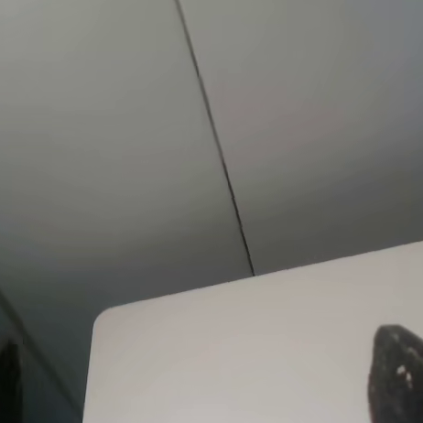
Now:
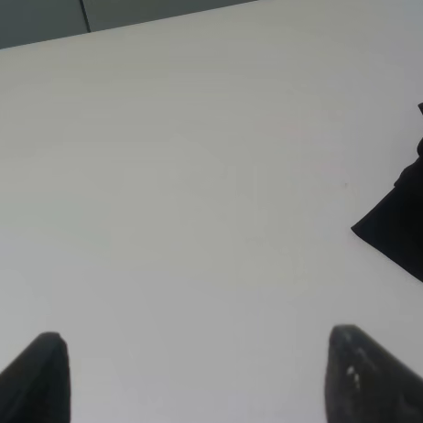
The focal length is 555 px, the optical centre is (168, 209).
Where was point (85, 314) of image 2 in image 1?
out of view
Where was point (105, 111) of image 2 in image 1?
[278, 361]
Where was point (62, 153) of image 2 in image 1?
[248, 403]
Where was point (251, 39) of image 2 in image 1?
[397, 291]
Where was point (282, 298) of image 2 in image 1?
out of view
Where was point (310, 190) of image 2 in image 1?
out of view
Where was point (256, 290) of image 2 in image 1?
out of view
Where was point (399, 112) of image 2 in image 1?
out of view
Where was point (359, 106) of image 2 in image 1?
out of view
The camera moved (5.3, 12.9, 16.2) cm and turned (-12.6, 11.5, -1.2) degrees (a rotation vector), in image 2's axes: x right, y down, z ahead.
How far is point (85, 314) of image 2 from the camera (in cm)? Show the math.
Same point in image 1: out of view, so can't triangulate
Depth by eye ≈ 40.5 cm
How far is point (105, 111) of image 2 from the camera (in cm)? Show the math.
Same point in image 1: (278, 361)
Lens distortion: small
With the camera's turn undone = (278, 361) rotated by (12.6, -11.5, 1.2) degrees = (161, 234)
Disparity in y = 234 - 111 = 123 px
Pixels from centre = 234 - 209 = 25 px
Depth = (focal length * move down - pixels from centre * move ahead) / disparity = (555 * 12.9 - 25 * 16.2) / 123 = (7159.5 - 405) / 123 = 6754.5 / 123 = 54.9 cm
